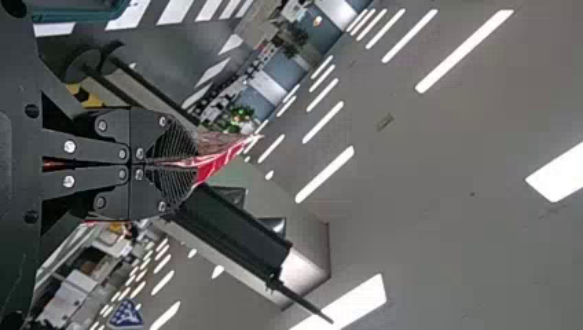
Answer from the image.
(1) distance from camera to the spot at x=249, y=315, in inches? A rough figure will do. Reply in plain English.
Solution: In camera coordinates, the spot at x=249, y=315 has a depth of 142 in.
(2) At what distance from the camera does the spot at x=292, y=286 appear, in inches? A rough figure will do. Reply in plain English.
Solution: From where the picture was taken, the spot at x=292, y=286 is about 115 in away.
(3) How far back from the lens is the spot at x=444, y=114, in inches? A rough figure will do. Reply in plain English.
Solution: The spot at x=444, y=114 lies at roughly 121 in from the camera.
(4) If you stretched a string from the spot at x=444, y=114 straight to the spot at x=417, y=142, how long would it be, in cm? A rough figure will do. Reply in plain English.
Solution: Taking depth into account, the spot at x=444, y=114 and the spot at x=417, y=142 are 39 cm apart.
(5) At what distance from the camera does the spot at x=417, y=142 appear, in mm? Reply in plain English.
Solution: Along the camera's viewing axis, the spot at x=417, y=142 is 3127 mm out.
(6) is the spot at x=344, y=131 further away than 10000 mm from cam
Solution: No.
